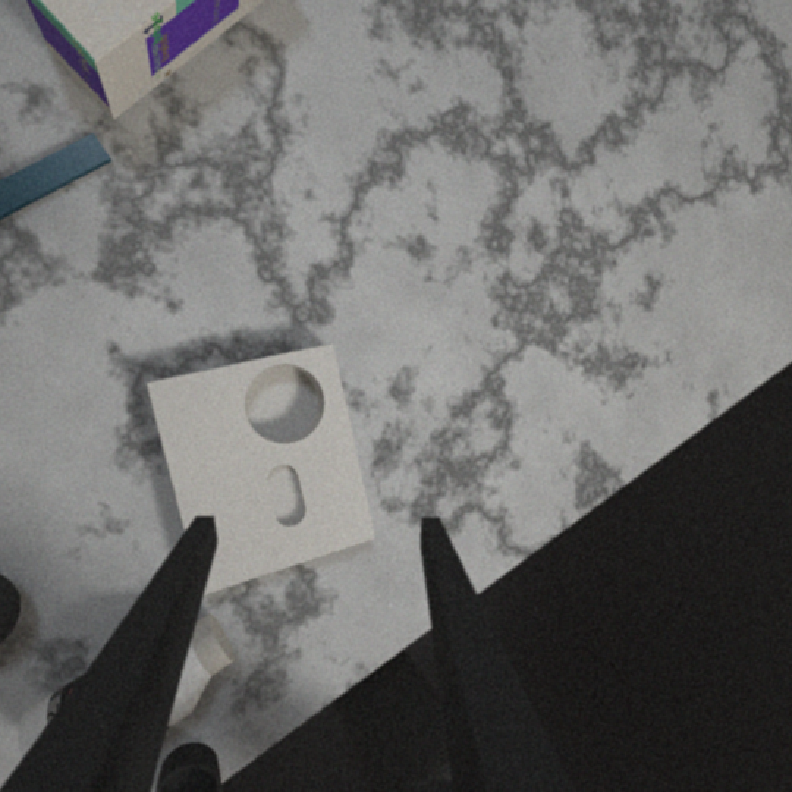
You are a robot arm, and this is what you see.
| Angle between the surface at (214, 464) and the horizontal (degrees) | 0 |
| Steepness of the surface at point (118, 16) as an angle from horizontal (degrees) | 0 |
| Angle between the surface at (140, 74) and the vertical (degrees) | 0 |
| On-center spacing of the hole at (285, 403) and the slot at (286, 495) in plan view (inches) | 2 |
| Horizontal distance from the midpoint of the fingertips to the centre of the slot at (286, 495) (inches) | 1 |
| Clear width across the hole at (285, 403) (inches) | 2 |
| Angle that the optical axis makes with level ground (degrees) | 68 |
